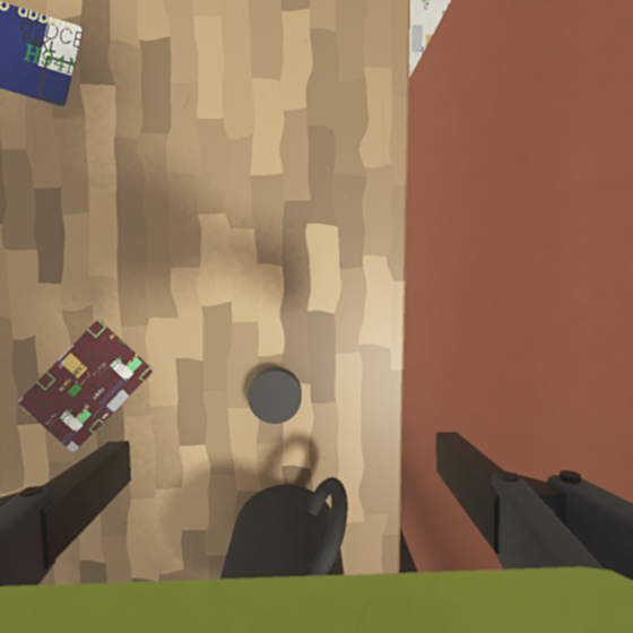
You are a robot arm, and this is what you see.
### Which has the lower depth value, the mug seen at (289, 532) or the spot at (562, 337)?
It looks like the mug seen at (289, 532) is nearer.

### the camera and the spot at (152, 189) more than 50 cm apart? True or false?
false

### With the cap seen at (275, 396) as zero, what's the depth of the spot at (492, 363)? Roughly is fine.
The spot at (492, 363) is farther by 21 cm.

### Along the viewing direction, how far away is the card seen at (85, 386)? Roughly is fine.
Close to 31 cm.

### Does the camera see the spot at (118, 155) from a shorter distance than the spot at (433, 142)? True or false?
true

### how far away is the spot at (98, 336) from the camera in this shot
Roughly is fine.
The camera is 31 cm from the spot at (98, 336).

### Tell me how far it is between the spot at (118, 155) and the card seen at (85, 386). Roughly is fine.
Roughly 16 cm in a straight line.

